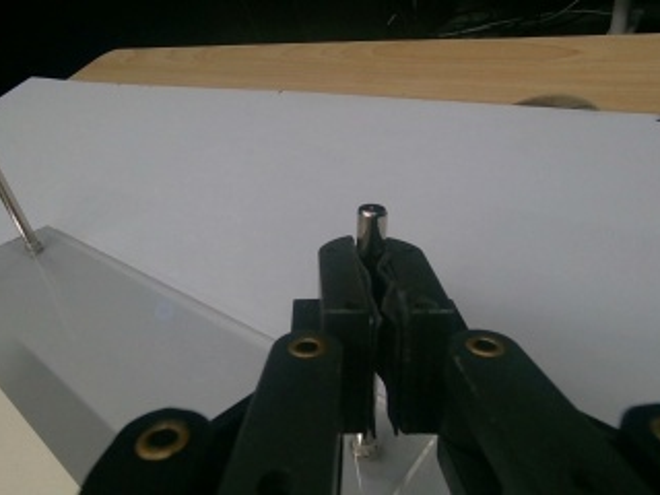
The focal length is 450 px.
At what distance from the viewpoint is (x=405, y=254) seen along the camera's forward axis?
0.291ft

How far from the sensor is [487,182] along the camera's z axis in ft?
0.590

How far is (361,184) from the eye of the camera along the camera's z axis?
0.663ft

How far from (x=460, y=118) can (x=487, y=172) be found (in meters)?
0.043

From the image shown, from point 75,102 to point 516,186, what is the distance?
394 millimetres

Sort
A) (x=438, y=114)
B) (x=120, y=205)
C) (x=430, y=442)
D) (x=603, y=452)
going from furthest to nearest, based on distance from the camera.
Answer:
(x=120, y=205) > (x=438, y=114) > (x=430, y=442) > (x=603, y=452)

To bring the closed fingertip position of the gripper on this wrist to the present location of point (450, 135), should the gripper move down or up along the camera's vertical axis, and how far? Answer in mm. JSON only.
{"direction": "up", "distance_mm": 58}

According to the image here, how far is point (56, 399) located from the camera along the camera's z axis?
0.170m

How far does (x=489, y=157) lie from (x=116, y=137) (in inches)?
10.22

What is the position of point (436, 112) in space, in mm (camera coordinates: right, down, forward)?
(53, -67, 224)

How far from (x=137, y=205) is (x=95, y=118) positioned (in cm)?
15.8

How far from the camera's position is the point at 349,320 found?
7.2cm

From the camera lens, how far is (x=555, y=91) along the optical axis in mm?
235

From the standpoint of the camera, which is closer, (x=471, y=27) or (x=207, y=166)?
(x=207, y=166)

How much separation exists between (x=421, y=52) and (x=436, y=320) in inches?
11.15

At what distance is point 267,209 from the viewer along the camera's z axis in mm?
211

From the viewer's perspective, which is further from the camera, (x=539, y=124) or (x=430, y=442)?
(x=539, y=124)

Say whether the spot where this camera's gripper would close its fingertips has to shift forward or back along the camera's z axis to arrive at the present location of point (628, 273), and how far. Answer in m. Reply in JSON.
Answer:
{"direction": "forward", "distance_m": 0.024}

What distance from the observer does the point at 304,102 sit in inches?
10.65

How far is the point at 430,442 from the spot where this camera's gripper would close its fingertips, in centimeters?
4.2

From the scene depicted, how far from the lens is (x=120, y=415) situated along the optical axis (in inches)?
6.05

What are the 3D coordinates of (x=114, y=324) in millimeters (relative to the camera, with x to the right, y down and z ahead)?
(-92, 33, 190)

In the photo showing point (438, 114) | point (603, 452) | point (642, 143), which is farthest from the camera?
point (438, 114)

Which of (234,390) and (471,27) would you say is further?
(471,27)

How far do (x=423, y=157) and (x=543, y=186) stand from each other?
0.175 feet

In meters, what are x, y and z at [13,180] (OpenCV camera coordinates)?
(-0.231, -0.049, 0.323)

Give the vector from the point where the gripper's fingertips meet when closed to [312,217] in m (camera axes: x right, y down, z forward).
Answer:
(-0.016, -0.020, 0.085)
